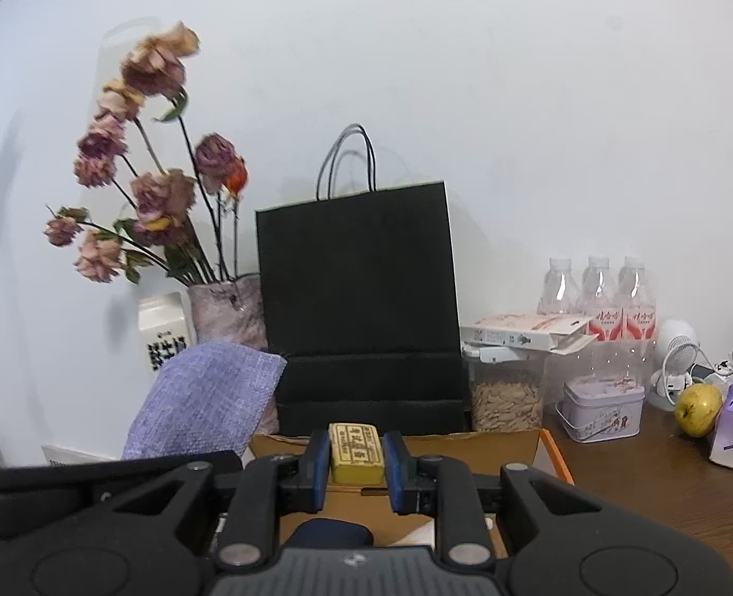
The scene depth at the point at (297, 295) is 50.2 centimeters.
The distance from the camera to the tin located at (601, 409) is 40.8 centimeters.
From the lens, the seed jar located at (505, 401) is about 46.8 centimeters away.
In camera coordinates, the black paper bag located at (357, 305) has a depth of 48.3 centimeters.
The tin located at (601, 409) and the seed jar located at (505, 401) sit about 12.9 centimeters from each other.
